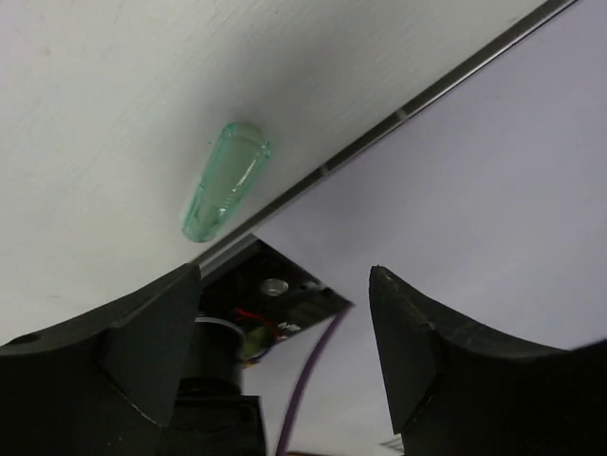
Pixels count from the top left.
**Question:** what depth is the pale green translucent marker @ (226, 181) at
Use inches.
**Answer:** 8.1 inches

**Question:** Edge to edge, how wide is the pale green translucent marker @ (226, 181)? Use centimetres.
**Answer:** 2.6 centimetres

